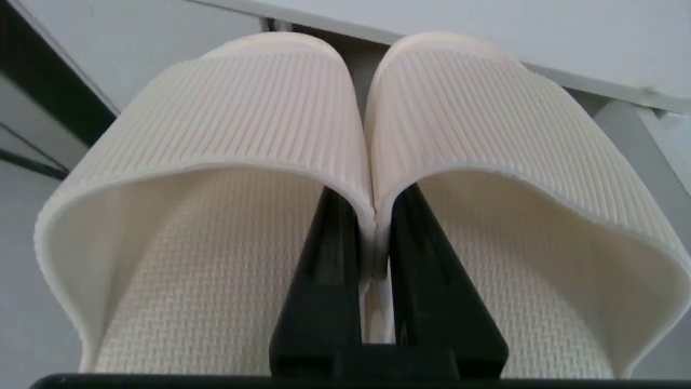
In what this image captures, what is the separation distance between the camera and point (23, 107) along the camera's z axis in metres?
0.60

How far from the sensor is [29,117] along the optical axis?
0.62 meters

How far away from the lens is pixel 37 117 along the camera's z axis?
62.6 centimetres
